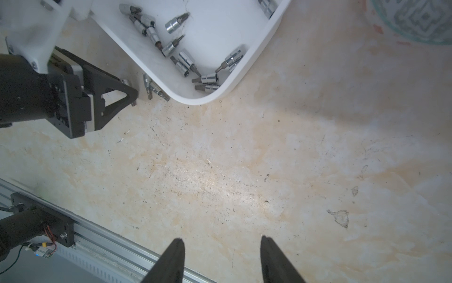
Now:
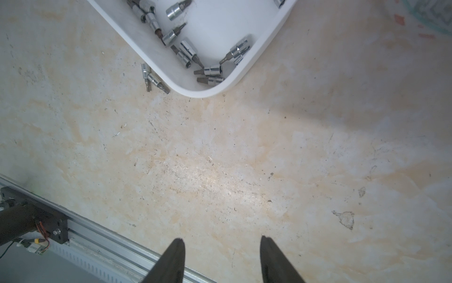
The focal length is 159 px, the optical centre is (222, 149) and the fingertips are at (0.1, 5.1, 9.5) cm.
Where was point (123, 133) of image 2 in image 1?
[127, 139]
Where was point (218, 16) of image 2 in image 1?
[213, 28]
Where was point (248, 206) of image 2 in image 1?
[246, 206]
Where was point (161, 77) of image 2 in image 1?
[160, 87]
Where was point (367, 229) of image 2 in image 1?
[362, 227]
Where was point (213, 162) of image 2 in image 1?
[212, 165]
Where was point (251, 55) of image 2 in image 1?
[243, 63]
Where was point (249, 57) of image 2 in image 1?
[242, 65]
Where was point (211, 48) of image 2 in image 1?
[207, 58]
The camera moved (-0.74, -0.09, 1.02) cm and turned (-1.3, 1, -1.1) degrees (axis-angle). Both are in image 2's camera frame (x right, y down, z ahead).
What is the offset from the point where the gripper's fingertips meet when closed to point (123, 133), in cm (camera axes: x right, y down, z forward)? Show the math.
Same point in image 1: (127, 139)
Lens distortion: small
Without the rotation = (127, 139) rotated by (1.3, -1, 1.1) degrees = (123, 133)
Parallax in x = 123 - 123 = 0 px, too small to triangulate
Depth by eye ~ 26.7 cm
Right of the camera ~ -16.7 cm
Down from the camera ~ -2.5 cm
From the fingertips = (right, down, depth) - fingertips = (-16.7, -2.5, 26.7) - (0.1, 5.1, 9.5) = (-16.8, -7.6, 17.2) cm
Would closing now pinch that exact spot? no
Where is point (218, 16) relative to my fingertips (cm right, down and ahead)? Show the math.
Same point in image 1: (213, 28)
Lens distortion: small
Without the rotation = (213, 28) rotated by (1.3, -1, 1.1) degrees = (212, 22)
Parallax in x = 212 - 218 = -6 px, too small to triangulate
Depth by eye ~ 18.9 cm
Right of the camera ~ -0.5 cm
Down from the camera ~ -14.8 cm
From the fingertips = (right, down, depth) - fingertips = (-0.5, -14.8, 18.9) - (0.1, 5.1, 9.5) = (-0.6, -19.9, 9.4) cm
Would closing now pinch that exact spot? no
